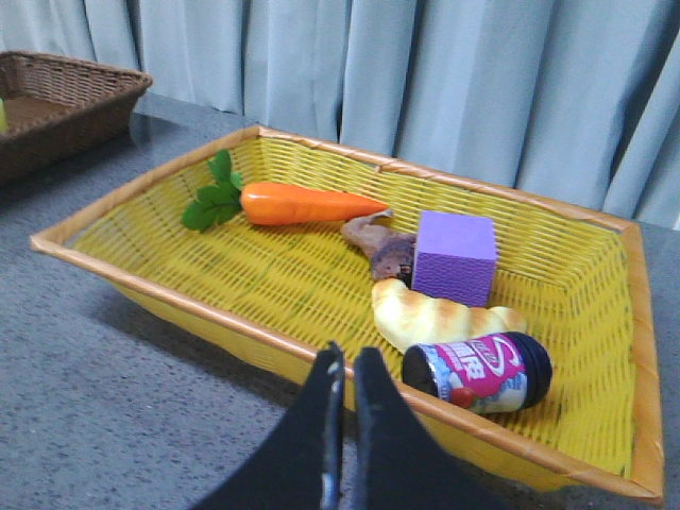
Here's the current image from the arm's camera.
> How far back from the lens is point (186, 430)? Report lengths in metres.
0.313
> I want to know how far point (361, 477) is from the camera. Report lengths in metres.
0.073
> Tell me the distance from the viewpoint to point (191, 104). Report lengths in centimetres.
79.2
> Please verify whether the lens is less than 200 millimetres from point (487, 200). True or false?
False.
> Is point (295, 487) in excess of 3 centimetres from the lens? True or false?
True.
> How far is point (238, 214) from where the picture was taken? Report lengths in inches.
20.1
